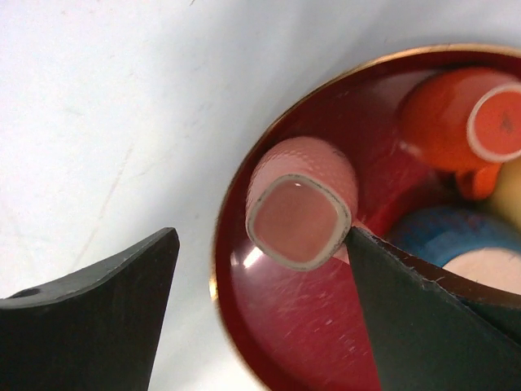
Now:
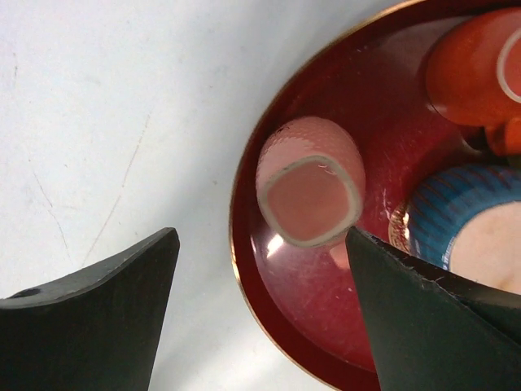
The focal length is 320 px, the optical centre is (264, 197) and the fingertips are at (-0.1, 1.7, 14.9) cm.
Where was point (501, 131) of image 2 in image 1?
[470, 178]
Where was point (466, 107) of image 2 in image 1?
[440, 152]
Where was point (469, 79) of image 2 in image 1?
[443, 128]
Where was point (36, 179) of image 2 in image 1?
[4, 210]
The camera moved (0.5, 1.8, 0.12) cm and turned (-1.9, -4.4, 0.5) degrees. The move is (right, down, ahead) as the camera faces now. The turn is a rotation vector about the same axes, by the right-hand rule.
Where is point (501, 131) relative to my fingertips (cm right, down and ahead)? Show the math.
In image 1: (470, 178)
Lens distortion: small
Corrected for the turn = (470, 178) rotated by (1.9, 4.4, -0.5) degrees = (507, 164)
Shift in y = 164 − 131 = 33 px
Pixels from centre = 164 − 197 = -33 px
Depth = (focal length × move down − pixels from centre × move ahead) / shift = (320 × 1.8 − (-33) × 0.12) / 33 = (576 − (-3.96)) / 33 = 579.96 / 33 = 17.6 cm
Right of the camera ≈ 13.3 cm
Down from the camera ≈ -3.7 cm
Offset = (right, down, depth) − fingertips = (13.3, -3.7, 17.6) − (-0.1, 1.7, 14.9) = (13.4, -5.4, 2.7) cm
Between the fingers? no
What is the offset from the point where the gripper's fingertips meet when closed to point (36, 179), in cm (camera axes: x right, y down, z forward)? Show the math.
In image 1: (4, 210)
Lens distortion: small
Corrected for the turn = (4, 210) rotated by (1.9, 4.4, -0.5) degrees = (43, 201)
Shift in y = 201 − 179 = 22 px
Pixels from centre = 201 − 197 = 4 px
Depth = (focal length × move down − pixels from centre × move ahead) / shift = (320 × 1.8 − 4 × 0.12) / 22 = (576 − 0.48) / 22 = 575.52 / 22 = 26.2 cm
Right of the camera ≈ -19.0 cm
Down from the camera ≈ -1.5 cm
Offset = (right, down, depth) − fingertips = (-19.0, -1.5, 26.2) − (-0.1, 1.7, 14.9) = (-18.9, -3.2, 11.3) cm
Between the fingers? no
